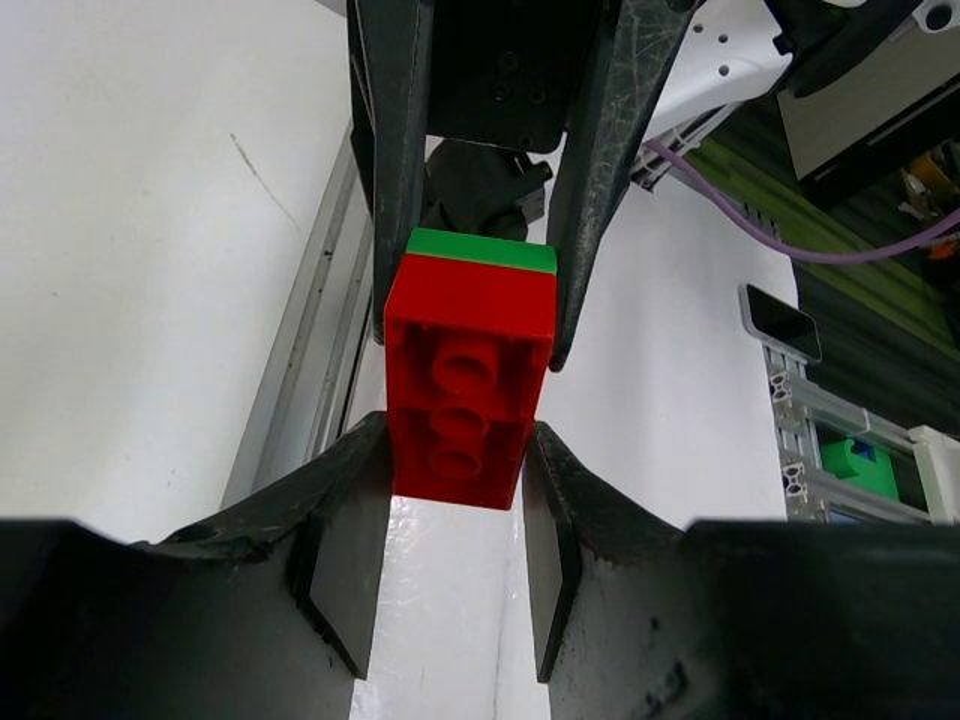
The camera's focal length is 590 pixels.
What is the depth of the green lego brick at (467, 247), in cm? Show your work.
Actual span ≈ 3.1 cm
Edge pixels: (409, 239), (555, 260)
Apparent span = sqrt((555 - 409)^2 + (260 - 239)^2) = 148 px
Distance from the camera = focal length * actual span / apparent span = 590 * 3.1 / 148 = 12.4 cm
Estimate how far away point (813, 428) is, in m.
0.758
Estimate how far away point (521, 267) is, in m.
0.120
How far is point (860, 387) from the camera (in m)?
2.667
